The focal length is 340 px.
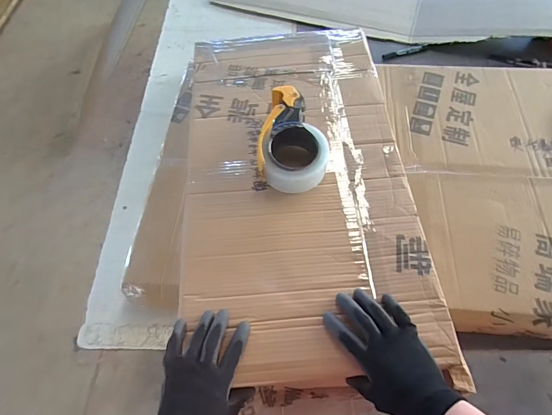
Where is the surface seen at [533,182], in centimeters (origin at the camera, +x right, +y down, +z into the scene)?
(47.4, -4.5, 62.6)

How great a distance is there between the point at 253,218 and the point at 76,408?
110.5 cm

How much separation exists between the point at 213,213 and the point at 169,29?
28.84 inches

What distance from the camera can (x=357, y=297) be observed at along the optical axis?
466 millimetres

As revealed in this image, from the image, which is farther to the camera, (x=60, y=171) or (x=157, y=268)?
(x=60, y=171)

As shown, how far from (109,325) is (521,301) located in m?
0.673

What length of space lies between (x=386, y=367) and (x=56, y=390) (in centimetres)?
127.7

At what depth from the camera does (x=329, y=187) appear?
557 millimetres

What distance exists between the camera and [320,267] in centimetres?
50.6

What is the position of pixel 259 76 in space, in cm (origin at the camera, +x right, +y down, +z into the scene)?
(-3.5, -26.7, 69.6)

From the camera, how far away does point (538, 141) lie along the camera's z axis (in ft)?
2.203

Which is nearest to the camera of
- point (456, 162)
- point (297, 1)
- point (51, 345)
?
point (456, 162)

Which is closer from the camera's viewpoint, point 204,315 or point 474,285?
point 204,315

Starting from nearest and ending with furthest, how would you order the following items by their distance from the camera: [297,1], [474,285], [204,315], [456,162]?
[204,315]
[474,285]
[456,162]
[297,1]

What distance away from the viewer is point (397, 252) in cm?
50.6

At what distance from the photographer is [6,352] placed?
1242mm

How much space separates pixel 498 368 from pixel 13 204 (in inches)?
86.38

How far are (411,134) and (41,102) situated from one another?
80.43 inches

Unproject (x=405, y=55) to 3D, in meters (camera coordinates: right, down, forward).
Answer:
(0.342, -0.400, 0.897)

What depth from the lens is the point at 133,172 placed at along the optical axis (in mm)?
751

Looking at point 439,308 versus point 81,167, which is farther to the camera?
point 81,167

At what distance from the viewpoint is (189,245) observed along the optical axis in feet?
1.728

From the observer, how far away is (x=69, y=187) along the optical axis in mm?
1560
